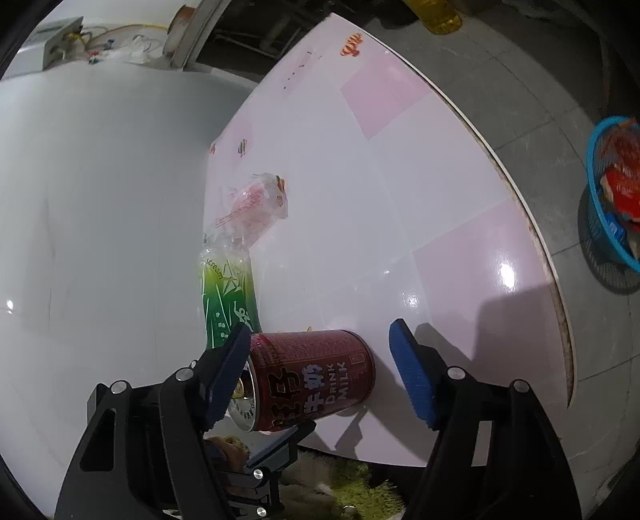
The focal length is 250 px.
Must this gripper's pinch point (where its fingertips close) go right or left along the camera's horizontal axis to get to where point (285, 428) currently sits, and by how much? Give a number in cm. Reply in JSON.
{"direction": "left", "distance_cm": 2.0}

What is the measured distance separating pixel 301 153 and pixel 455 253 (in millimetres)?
212

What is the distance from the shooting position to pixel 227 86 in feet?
2.971

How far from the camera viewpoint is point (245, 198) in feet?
0.933

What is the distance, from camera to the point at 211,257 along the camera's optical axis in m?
0.306

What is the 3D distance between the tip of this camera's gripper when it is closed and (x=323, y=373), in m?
0.030

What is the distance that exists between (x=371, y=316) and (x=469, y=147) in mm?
136

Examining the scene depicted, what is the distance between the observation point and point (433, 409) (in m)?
0.063

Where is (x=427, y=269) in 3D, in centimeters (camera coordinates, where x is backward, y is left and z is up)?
(-14.2, -6.8, -0.3)

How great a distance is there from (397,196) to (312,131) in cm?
15.4

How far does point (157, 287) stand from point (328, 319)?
1.581 ft

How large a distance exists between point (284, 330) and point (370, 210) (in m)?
0.157

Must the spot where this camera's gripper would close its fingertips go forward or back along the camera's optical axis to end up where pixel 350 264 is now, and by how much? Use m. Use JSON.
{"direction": "forward", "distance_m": 0.066}

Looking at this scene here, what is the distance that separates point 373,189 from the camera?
0.599 feet

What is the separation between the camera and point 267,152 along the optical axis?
0.345m

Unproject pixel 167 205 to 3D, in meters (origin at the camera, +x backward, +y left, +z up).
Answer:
(-0.574, 0.413, 0.160)

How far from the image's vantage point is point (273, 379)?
118 mm

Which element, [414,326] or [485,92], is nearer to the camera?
[414,326]

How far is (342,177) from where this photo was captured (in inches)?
8.28

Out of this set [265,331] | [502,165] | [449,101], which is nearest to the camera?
[502,165]

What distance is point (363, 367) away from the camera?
6.21 inches

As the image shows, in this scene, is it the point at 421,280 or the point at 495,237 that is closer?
the point at 495,237

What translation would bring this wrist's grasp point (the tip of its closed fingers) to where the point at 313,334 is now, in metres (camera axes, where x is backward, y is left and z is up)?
(-0.034, 0.004, -0.011)

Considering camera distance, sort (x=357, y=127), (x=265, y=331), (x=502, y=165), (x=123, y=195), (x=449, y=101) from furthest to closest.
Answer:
1. (x=123, y=195)
2. (x=265, y=331)
3. (x=357, y=127)
4. (x=449, y=101)
5. (x=502, y=165)

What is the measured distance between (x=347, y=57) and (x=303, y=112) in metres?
0.095

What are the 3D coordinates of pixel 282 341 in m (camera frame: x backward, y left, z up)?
(-0.141, 0.021, -0.046)
